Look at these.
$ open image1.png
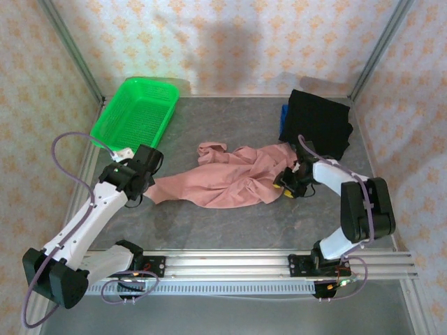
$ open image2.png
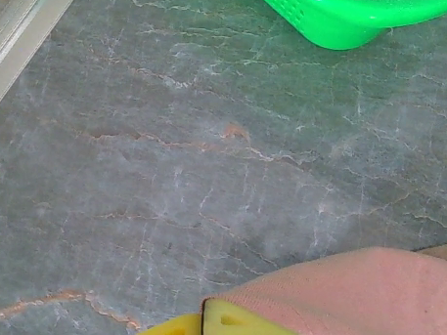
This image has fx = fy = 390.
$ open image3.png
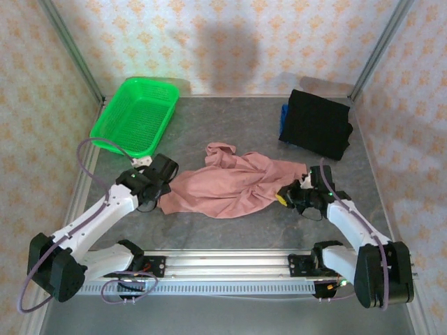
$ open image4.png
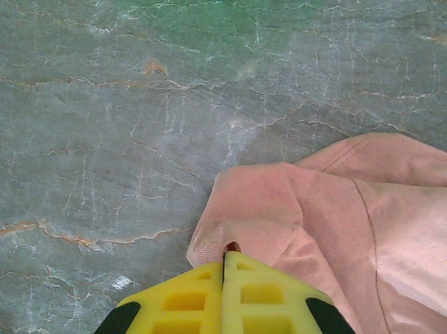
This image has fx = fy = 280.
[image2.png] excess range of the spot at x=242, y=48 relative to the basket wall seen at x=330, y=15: 101 mm.
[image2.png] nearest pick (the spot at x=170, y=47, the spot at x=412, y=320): The spot at x=412, y=320.
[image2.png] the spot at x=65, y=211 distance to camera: 268 mm.
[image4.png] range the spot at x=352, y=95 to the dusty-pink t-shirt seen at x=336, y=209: 94 mm.
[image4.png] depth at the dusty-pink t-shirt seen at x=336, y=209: 194 mm.
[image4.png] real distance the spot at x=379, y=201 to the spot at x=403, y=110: 83 mm.
